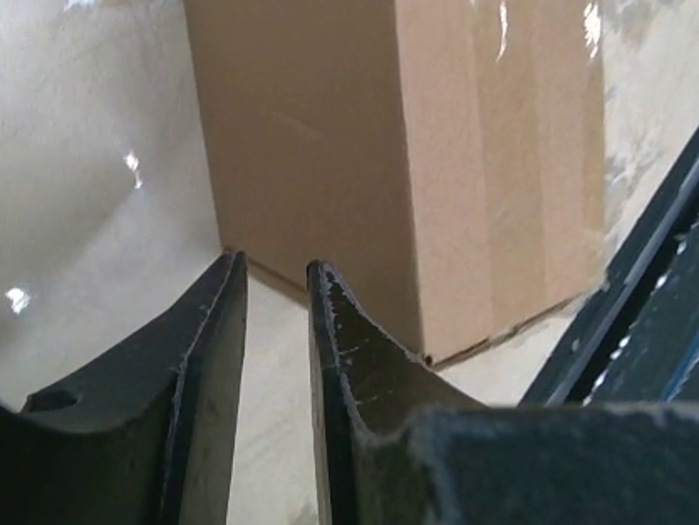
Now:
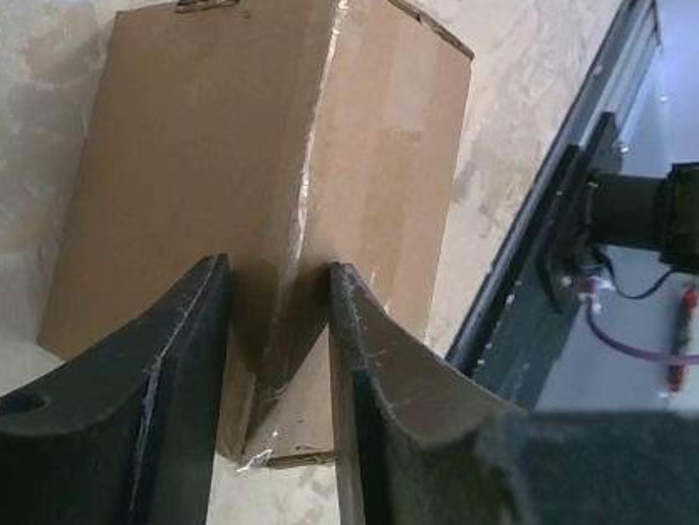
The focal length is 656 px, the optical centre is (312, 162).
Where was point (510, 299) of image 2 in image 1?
out of view
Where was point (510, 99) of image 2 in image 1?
out of view
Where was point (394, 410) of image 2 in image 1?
on the gripper
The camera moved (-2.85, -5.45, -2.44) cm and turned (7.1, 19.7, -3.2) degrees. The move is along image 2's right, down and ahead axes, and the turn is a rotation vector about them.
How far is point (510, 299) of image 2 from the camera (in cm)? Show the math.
In image 1: out of view, so can't triangulate
Depth ~ 48.3 cm
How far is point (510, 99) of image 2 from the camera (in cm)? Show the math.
In image 1: out of view, so can't triangulate
Depth ~ 46.6 cm
